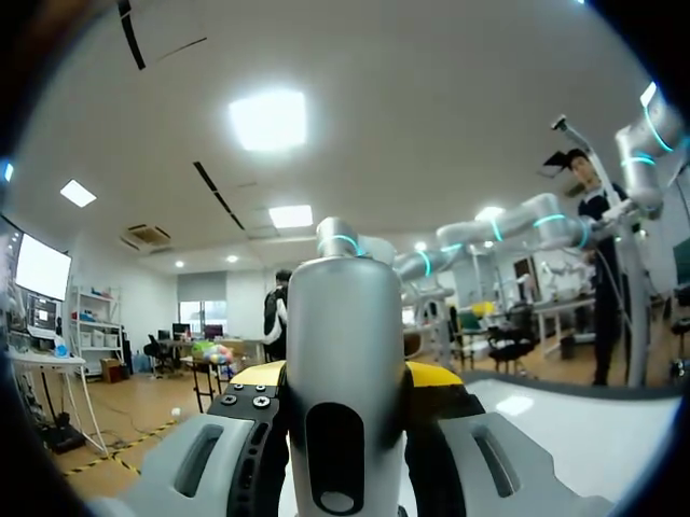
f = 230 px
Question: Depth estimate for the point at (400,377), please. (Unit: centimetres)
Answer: 8.2 centimetres

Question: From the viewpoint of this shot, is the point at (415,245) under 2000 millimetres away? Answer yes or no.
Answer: No

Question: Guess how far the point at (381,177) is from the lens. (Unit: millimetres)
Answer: 2640 millimetres

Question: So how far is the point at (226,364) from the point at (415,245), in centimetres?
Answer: 429.8 centimetres

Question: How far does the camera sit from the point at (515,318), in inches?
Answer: 89.4 inches

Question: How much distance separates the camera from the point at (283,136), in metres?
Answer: 1.696 metres

